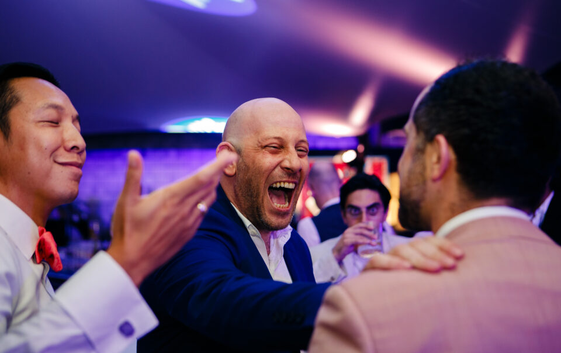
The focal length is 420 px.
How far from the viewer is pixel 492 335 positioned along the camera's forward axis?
0.75m

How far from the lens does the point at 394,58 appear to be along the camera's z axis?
625cm

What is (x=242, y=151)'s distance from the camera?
1709mm

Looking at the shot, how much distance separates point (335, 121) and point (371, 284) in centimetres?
917

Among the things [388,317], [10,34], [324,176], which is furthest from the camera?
[10,34]

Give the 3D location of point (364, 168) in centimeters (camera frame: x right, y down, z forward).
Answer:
(206, -21, 1019)

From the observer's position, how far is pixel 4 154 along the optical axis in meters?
1.31

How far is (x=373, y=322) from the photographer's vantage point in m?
0.74

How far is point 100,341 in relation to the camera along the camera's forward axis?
0.86 m

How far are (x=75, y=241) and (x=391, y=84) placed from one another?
25.7ft

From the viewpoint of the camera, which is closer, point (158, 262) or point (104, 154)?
point (158, 262)

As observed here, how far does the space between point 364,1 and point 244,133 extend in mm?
3491

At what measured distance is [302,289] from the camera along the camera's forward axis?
1.06 m

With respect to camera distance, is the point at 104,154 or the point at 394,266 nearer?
the point at 394,266

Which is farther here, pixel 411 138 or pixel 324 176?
pixel 324 176

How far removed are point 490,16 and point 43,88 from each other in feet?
15.8

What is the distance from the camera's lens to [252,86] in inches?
300

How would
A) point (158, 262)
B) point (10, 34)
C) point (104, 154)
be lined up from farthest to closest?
1. point (104, 154)
2. point (10, 34)
3. point (158, 262)

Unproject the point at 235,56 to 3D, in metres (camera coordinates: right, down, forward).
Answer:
(-0.69, -1.85, 6.41)

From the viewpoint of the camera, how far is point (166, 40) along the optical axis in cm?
590

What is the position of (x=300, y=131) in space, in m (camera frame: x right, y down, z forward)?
(0.08, -0.19, 1.74)

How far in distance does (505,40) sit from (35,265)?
5.89 metres

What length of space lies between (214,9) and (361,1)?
5.64 ft
